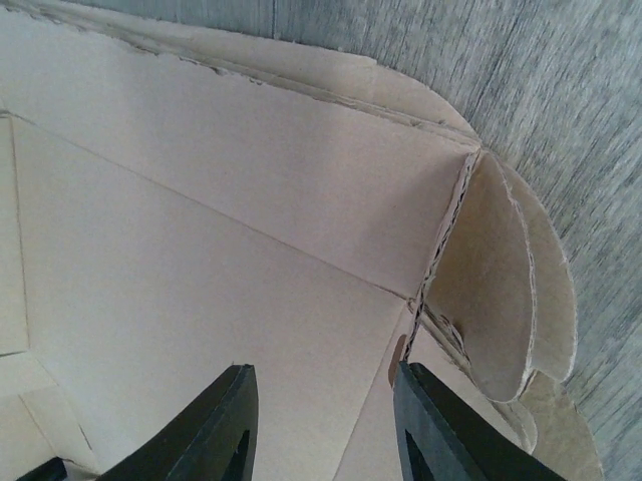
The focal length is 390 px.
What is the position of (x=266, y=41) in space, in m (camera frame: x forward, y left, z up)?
(0.131, 0.020, 0.068)

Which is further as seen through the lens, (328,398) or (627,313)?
(328,398)

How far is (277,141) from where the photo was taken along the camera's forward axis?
5.56 inches

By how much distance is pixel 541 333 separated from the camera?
0.407 ft

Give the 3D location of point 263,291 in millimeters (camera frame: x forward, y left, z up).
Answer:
(172, 27, -21)

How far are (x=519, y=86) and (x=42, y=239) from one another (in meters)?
0.280

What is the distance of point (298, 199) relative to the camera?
147 mm

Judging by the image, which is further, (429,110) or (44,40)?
(44,40)

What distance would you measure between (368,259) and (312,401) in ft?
0.265

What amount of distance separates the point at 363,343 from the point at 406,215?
0.188ft

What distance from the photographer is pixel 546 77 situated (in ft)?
0.329

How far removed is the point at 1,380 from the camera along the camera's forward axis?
0.315m

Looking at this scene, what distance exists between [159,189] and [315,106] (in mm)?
92

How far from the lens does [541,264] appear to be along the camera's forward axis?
0.117m

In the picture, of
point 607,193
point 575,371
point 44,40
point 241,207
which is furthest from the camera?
point 44,40

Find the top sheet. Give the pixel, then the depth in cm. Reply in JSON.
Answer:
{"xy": [201, 200], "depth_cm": 17.1}

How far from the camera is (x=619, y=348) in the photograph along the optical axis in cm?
12.3

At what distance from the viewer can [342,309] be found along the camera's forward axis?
0.156m
